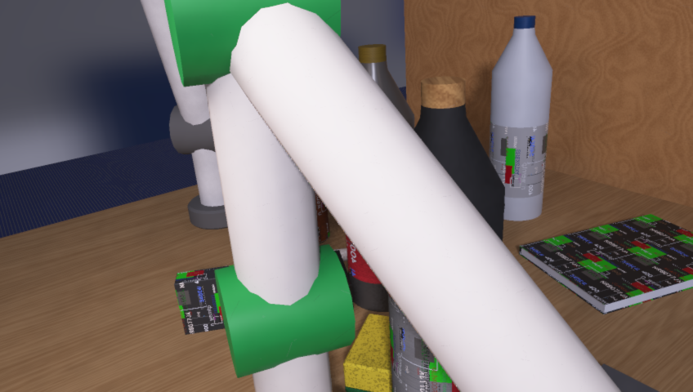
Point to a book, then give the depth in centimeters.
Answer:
(619, 261), 69.1 centimeters

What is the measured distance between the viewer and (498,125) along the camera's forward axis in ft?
2.679

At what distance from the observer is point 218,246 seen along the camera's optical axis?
84.5 centimetres

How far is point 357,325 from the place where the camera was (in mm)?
627

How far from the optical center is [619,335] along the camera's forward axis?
1.896ft

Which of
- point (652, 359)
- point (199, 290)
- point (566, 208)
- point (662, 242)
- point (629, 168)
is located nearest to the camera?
point (652, 359)

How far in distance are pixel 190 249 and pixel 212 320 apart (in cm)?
23.7

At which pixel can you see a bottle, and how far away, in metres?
(520, 120), 0.793 metres

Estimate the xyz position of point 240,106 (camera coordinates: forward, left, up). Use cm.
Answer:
(29.5, 5.9, 5.0)

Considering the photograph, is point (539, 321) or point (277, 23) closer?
point (539, 321)

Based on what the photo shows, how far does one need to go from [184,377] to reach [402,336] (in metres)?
0.278

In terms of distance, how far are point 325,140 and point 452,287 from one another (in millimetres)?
89

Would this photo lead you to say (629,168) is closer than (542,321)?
No

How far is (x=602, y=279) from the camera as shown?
25.78 inches

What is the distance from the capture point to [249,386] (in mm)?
543

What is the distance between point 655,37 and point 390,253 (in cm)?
84.2

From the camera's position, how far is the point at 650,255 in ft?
2.299

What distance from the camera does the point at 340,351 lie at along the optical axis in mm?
585

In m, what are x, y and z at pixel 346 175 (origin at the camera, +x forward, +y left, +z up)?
(0.249, 0.000, 0.009)
